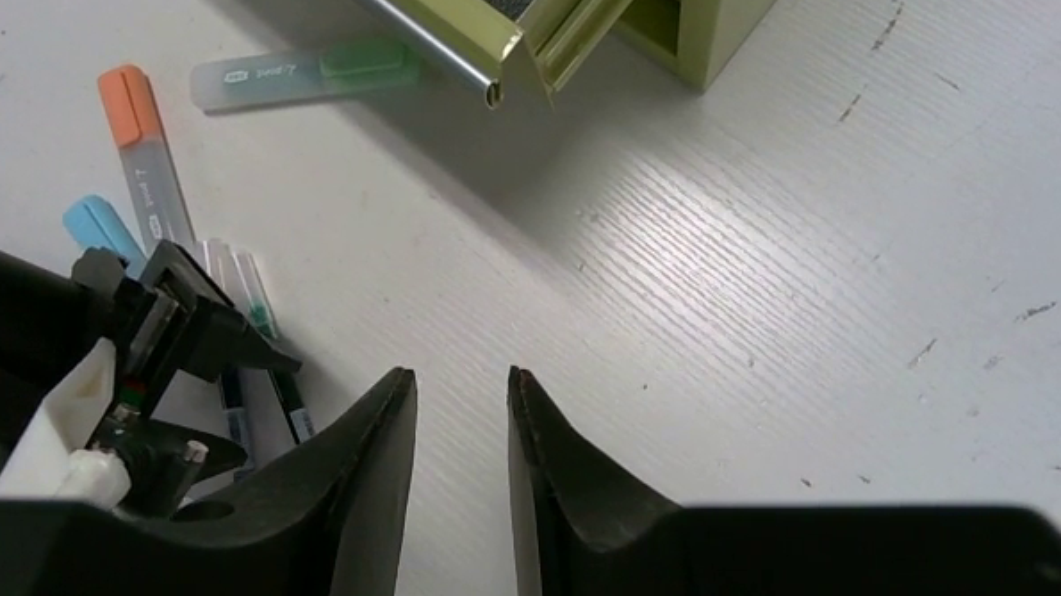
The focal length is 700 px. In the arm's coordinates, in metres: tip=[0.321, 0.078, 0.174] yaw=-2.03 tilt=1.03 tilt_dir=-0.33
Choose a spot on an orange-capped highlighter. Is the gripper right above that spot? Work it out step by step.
Orange-capped highlighter: at (123, 88)
Spot straight below the gripper: (554, 394)
Error right in the picture: about -0.218 m
Error up in the picture: about 0.153 m
Picture right, in the arm's axes = (cos(yaw), sin(yaw)) = (cos(-2.03), sin(-2.03)) = (-0.443, -0.896)
Picture up, in the arm's axes = (-sin(yaw), cos(yaw)) = (0.896, -0.443)
Move = error right * picture right + error up * picture up = -0.218 * (-0.443, -0.896) + 0.153 * (0.896, -0.443) = (0.234, 0.128) m
New position = tip + move = (0.321, 0.078) + (0.234, 0.128) = (0.555, 0.206) m
Length of the move = sqrt(0.234^2 + 0.128^2) = 0.267 m
Lined up (within 0.02 m)? 0.267 >= 0.02, so no
